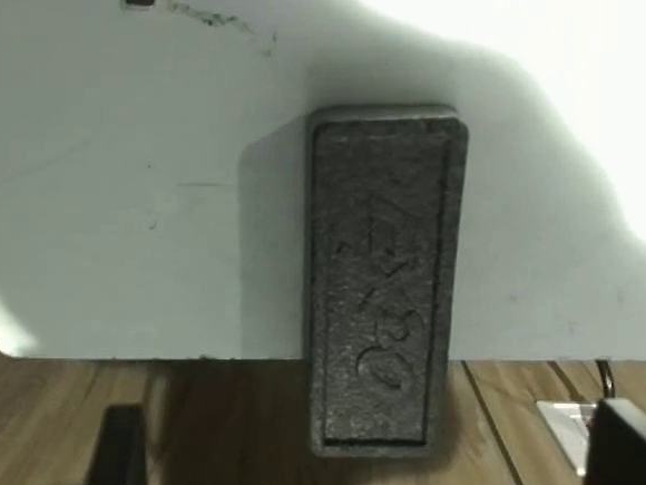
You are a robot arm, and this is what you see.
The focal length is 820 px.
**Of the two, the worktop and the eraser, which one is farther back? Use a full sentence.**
Of the worktop and the eraser, the one with the larger depth is the worktop.

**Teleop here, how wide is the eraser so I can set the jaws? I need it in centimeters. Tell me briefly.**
The eraser measures 5.0 centimetres across.

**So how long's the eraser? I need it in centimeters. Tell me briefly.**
The length of the eraser is about 12.5 centimetres.

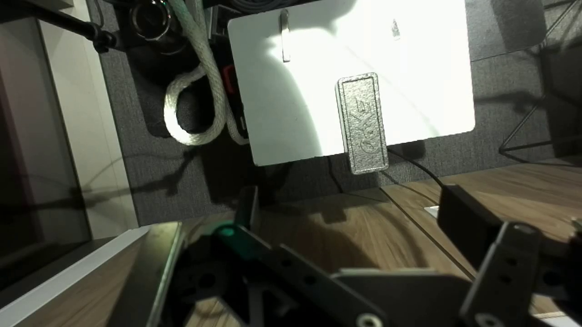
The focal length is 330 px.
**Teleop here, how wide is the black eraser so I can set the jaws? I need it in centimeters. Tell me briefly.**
The black eraser measures 5.4 centimetres across.

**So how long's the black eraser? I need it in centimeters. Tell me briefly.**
The length of the black eraser is about 12.8 centimetres.

